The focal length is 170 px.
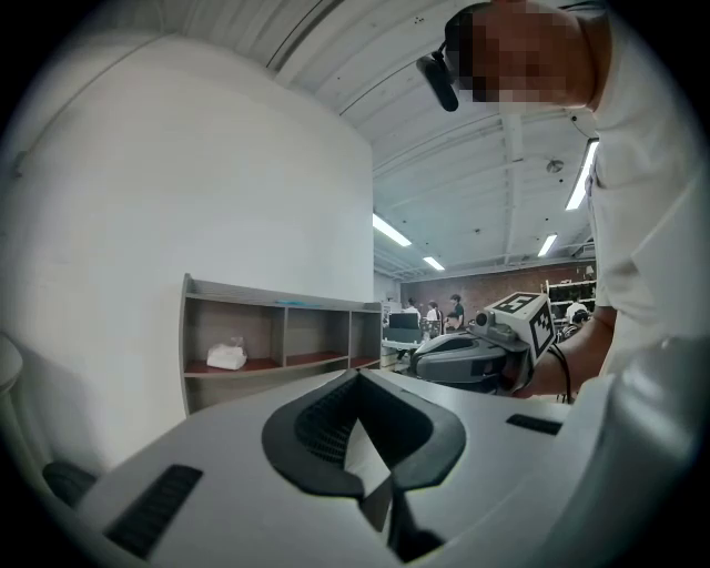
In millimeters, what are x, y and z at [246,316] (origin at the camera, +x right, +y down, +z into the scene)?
(-396, 122, 551)

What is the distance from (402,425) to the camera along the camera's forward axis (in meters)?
0.063

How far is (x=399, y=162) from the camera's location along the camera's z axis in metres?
1.603

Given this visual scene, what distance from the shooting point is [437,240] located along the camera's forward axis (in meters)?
3.437

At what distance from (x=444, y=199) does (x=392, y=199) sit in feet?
2.529

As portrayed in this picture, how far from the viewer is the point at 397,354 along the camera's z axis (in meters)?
3.485

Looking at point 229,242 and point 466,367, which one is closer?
point 466,367

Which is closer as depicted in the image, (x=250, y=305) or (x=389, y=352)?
(x=250, y=305)

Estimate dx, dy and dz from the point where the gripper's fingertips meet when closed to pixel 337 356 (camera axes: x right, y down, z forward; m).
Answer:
(-0.081, 0.271, 0.595)

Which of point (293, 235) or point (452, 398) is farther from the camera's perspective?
point (293, 235)

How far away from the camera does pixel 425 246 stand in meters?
3.878

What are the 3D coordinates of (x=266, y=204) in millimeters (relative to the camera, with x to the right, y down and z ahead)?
(-382, -346, 643)

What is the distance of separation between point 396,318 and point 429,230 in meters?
1.868

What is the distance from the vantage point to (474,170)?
1494 mm

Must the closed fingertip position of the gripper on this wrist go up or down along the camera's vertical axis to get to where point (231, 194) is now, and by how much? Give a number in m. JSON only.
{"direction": "up", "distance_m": 0.408}

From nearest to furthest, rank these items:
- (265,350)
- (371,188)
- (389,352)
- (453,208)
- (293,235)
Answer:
1. (265,350)
2. (293,235)
3. (371,188)
4. (453,208)
5. (389,352)

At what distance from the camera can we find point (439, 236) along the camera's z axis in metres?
3.291

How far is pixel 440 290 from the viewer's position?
4929 mm

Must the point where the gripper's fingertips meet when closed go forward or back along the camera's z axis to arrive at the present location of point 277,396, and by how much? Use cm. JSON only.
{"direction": "back", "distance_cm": 4.1}

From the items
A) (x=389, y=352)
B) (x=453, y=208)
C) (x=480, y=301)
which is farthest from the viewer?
(x=480, y=301)

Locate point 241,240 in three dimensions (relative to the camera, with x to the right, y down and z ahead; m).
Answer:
(-0.434, -0.168, 0.562)

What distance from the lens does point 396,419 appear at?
67mm

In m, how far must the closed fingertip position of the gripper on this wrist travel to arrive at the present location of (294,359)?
0.608

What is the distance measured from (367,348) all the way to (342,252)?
59.4cm

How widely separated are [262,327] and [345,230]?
0.710 m

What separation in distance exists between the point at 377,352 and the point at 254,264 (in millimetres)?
777

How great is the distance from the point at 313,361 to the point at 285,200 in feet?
2.392
